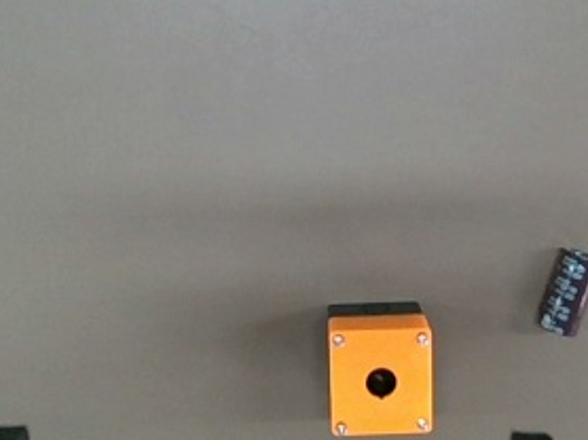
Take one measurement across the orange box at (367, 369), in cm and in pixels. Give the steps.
True size ≈ 7.0 cm
Opposite edges: (331, 369), (430, 369)
Size in pixels = 430 − 331 = 99 px
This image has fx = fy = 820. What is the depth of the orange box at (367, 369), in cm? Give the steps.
Depth = focal length × true size ÷ size in pixels = 820 × 7.0 ÷ 99 = 58.0 cm
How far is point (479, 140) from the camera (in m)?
0.62
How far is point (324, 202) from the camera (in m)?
0.62
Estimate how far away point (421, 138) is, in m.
0.62
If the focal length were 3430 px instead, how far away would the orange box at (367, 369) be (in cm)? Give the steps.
Depth = focal length × true size ÷ size in pixels = 3430 × 7.0 ÷ 99 = 242.5 cm
